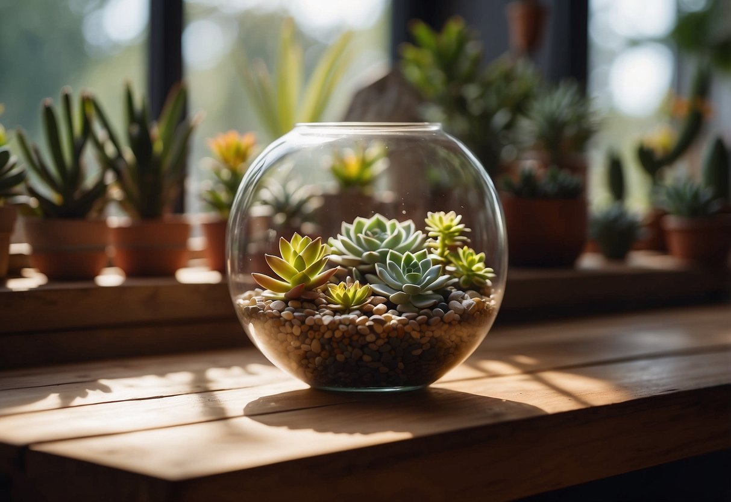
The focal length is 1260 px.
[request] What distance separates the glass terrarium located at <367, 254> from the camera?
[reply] Somewhere near 109.3cm.
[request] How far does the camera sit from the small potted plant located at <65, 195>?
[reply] That's 132.6cm.
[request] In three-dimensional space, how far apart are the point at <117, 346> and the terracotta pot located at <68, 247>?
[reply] About 11.8cm apart.
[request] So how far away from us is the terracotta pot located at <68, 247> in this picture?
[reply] Around 131.9cm.
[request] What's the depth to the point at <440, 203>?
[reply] Estimated at 111.4cm.
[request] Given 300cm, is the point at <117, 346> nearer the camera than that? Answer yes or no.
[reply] Yes
